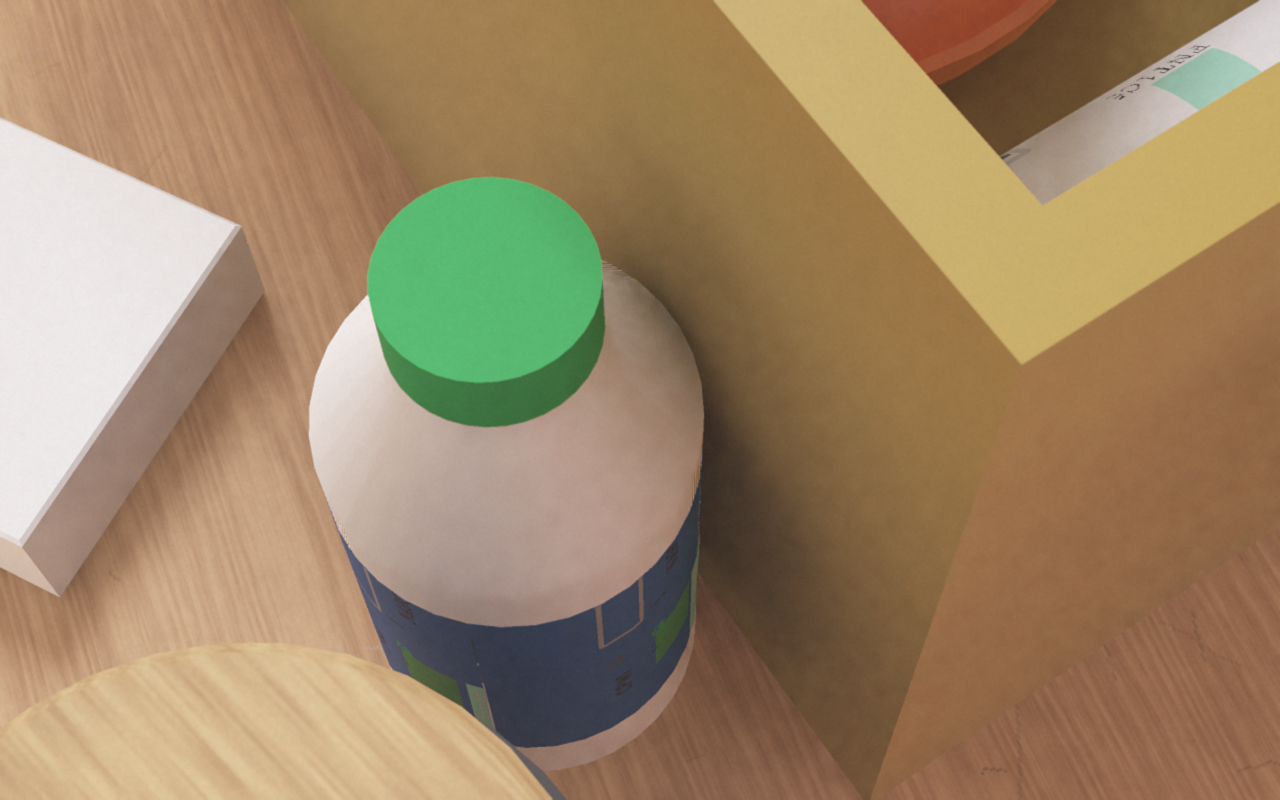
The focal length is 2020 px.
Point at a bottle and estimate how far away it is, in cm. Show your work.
Position in the image: (517, 469)
Endpoints: (314, 465), (701, 481)
Span in the image = sqrt((701 - 314)^2 + (481 - 465)^2) = 387 px
True span: about 5.5 cm
Depth = focal length * true span / span in the image = 2020 * 5.5 / 387 = 28.7 cm
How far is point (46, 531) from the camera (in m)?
0.357
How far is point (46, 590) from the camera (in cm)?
37.3
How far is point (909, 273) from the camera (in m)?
0.215
